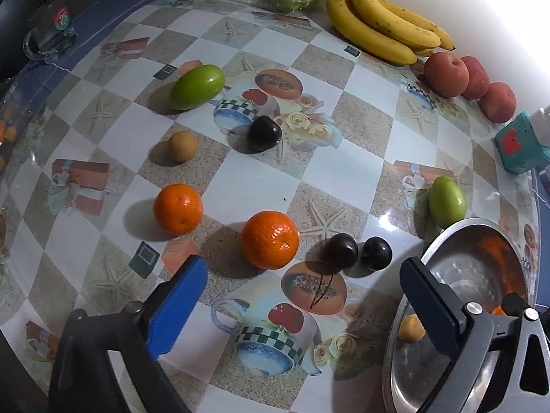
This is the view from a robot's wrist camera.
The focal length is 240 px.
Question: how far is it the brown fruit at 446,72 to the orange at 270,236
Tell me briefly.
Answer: Around 0.326 meters, point to point.

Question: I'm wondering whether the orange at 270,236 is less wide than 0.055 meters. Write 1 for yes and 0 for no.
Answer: 1

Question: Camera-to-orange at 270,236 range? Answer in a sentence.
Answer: The depth is 0.146 meters.

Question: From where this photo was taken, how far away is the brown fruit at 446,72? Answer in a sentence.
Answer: It's roughly 0.266 meters from the lens.

